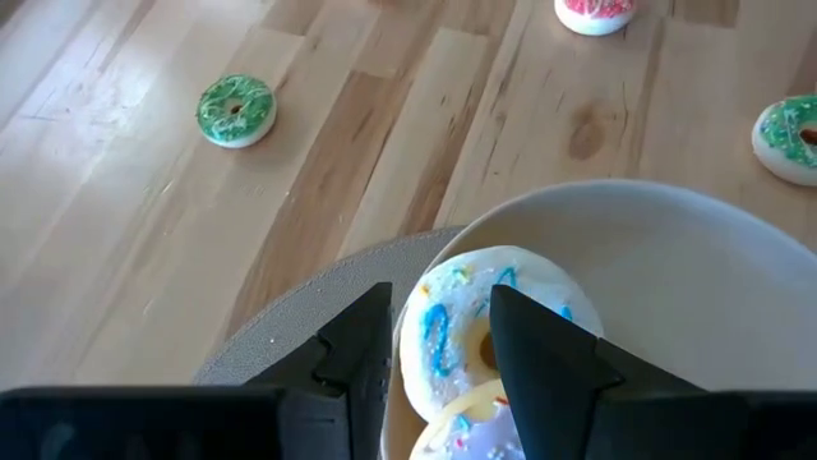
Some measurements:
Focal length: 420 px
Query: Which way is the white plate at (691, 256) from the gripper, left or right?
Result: right
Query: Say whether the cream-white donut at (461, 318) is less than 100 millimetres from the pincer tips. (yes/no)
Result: Yes
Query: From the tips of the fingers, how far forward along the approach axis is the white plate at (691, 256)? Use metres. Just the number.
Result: 0.078
